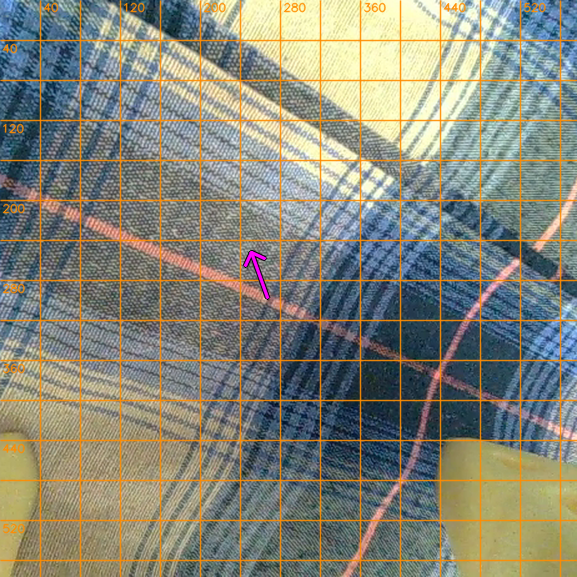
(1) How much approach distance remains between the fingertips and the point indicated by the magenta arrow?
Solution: approximately 1.8 cm
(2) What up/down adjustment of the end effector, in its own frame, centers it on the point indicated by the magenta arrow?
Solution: up 3.5 cm
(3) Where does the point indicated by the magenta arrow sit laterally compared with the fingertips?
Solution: right 0.3 cm
